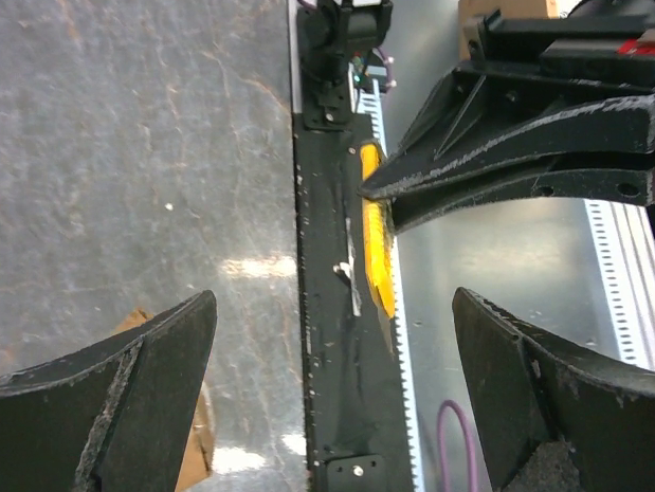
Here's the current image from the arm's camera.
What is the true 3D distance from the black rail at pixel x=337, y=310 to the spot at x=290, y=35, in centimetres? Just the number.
40.0
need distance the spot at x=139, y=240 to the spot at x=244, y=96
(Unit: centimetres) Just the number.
23.4
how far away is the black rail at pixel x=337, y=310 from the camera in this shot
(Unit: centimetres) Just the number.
50.8
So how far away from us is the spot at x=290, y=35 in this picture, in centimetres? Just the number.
60.1
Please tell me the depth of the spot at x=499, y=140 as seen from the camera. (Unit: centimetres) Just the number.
17.1
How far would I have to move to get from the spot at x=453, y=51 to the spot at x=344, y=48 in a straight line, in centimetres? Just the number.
27.7
